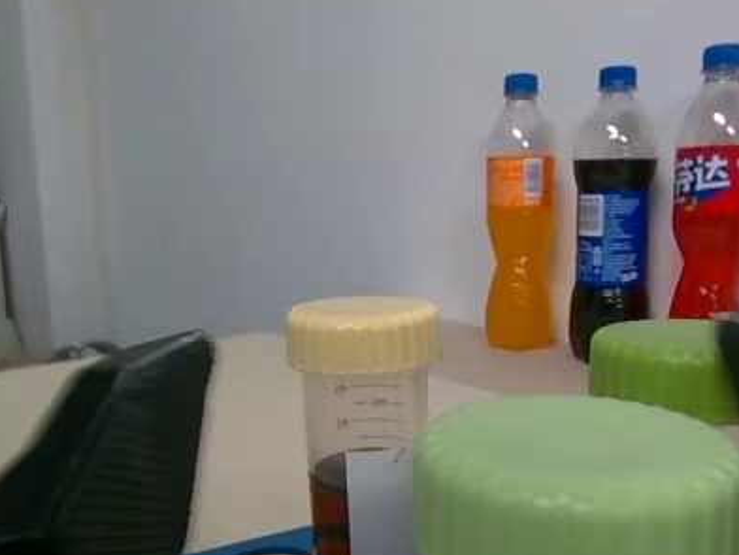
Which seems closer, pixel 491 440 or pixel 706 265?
pixel 491 440

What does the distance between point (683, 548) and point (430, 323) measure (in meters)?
0.098

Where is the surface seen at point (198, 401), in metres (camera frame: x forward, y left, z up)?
(0.097, 0.022, -0.016)

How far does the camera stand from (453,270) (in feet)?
2.615

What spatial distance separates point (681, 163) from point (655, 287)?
0.367 ft

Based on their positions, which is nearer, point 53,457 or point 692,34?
point 53,457

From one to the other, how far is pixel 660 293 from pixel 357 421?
0.513 m

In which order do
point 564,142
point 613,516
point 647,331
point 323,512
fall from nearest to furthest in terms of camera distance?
point 613,516 → point 647,331 → point 323,512 → point 564,142

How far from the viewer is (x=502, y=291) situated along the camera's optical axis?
679 millimetres

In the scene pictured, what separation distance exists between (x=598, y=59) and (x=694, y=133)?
0.132 metres

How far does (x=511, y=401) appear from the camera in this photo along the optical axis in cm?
8.8

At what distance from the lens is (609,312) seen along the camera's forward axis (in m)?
0.599

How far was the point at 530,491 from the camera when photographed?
6.4 cm

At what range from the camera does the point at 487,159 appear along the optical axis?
2.227 feet

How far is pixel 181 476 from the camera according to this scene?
3.41 inches

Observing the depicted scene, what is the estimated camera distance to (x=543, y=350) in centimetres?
66.8

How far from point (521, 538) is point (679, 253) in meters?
0.582

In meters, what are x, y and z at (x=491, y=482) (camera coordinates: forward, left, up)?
(0.066, -0.011, -0.019)

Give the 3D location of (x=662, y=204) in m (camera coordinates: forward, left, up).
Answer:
(0.601, -0.238, 0.058)

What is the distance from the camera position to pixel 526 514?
0.206 ft

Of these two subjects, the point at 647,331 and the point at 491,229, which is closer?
the point at 647,331

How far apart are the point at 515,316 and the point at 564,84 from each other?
0.693ft

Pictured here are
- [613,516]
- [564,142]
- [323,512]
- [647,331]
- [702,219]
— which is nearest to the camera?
[613,516]
